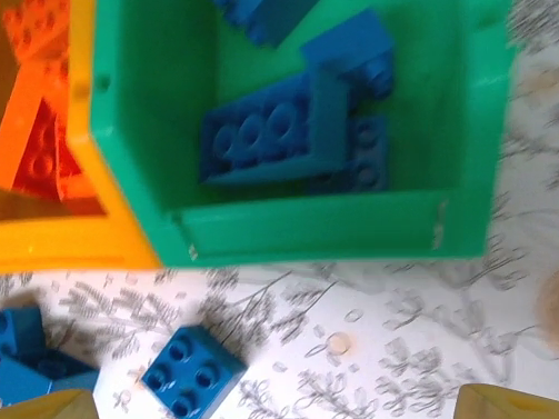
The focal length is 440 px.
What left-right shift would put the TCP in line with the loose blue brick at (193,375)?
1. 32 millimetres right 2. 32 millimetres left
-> 2. 32 millimetres left
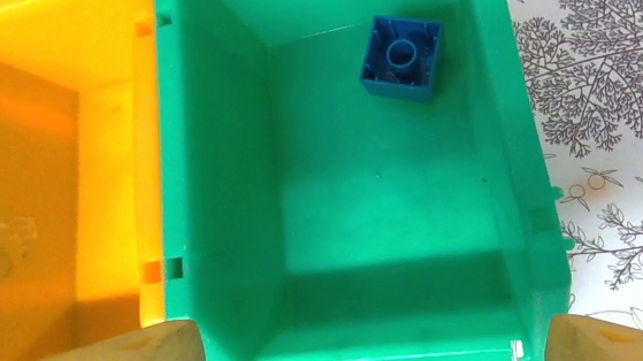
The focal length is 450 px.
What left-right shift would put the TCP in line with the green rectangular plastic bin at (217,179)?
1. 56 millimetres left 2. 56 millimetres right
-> 1. 56 millimetres left
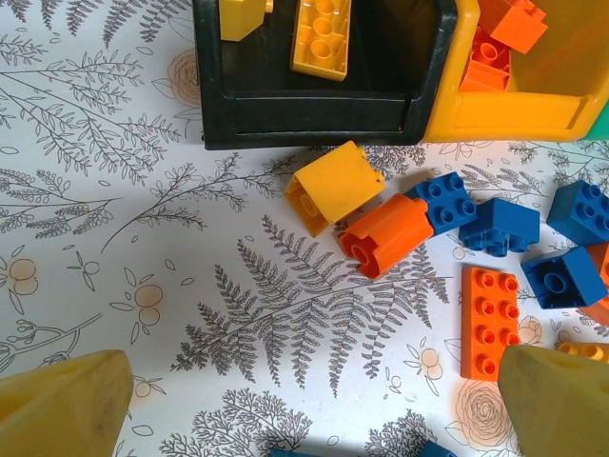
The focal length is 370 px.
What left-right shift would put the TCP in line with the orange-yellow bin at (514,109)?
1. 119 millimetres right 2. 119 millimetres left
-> 1. 119 millimetres right
